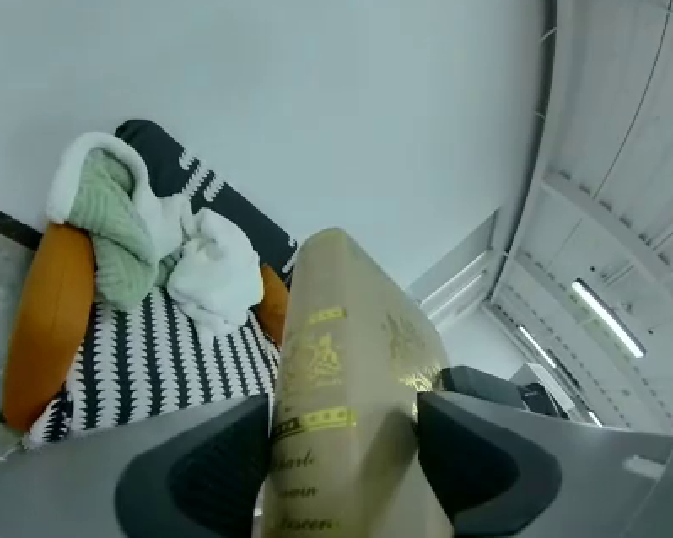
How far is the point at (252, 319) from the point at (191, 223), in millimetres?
415 millimetres
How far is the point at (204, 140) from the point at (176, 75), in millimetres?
220 millimetres
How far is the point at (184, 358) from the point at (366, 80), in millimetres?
1072 millimetres
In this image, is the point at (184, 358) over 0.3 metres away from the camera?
yes
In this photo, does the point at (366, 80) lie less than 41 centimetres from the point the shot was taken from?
no
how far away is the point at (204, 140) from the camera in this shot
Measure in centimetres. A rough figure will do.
72 centimetres
